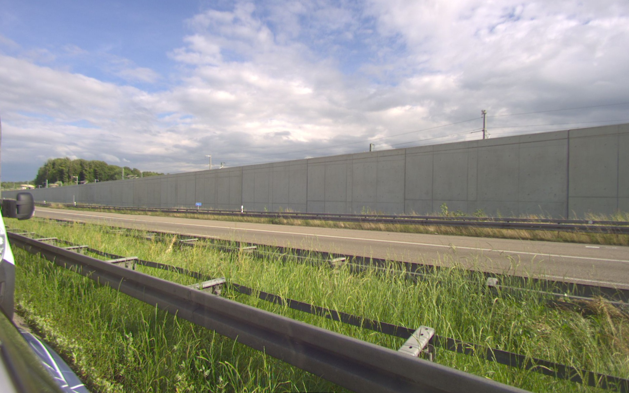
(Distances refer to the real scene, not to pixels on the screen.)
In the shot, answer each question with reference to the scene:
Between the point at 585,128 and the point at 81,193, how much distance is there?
293ft

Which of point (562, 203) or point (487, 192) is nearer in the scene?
point (562, 203)

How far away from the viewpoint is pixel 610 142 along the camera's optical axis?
17898 mm

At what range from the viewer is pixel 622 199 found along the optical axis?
1756cm

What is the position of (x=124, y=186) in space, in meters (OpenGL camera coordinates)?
(-33.78, 1.51, -59.76)

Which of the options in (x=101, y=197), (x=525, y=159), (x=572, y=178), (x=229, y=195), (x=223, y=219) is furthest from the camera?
(x=101, y=197)

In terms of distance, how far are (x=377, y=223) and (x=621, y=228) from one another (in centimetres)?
1087

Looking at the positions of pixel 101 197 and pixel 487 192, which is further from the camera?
pixel 101 197

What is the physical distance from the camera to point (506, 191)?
21.0m

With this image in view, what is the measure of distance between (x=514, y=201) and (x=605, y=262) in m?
12.8

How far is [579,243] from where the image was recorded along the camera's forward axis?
13.5m

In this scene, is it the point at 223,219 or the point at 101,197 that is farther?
the point at 101,197

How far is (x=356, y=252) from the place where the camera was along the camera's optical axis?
10610mm

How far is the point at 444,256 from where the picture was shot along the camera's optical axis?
32.0 feet

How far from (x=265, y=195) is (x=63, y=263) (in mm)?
30615

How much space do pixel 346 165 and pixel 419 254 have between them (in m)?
19.4

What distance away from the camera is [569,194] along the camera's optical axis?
18984mm

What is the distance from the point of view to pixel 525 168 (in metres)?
20.4

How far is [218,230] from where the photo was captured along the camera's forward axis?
19816mm

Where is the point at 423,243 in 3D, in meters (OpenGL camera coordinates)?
(4.56, -1.88, -13.10)

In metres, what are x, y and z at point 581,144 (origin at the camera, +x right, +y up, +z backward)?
(15.56, 2.82, -18.67)

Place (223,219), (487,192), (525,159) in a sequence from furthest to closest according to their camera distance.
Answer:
(223,219)
(487,192)
(525,159)

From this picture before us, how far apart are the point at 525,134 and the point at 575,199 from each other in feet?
15.2
